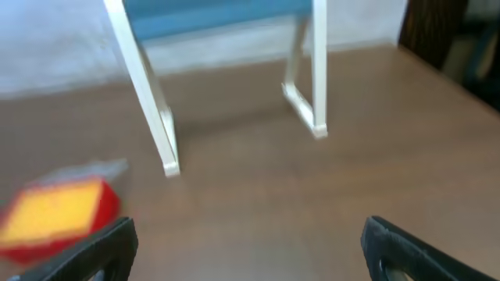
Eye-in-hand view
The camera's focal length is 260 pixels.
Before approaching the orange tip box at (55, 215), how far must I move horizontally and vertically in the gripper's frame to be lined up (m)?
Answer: 0.26 meters left, 0.17 meters down
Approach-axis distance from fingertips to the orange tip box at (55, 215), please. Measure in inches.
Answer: 7 inches
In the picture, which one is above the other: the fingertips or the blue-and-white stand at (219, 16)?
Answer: the blue-and-white stand at (219, 16)
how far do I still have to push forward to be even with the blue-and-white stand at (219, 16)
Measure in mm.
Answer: 320 millimeters
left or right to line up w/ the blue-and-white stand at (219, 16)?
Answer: left
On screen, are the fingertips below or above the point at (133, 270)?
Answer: above
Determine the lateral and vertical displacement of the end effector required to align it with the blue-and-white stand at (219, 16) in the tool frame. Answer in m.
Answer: 0.05 meters left, 0.06 meters up
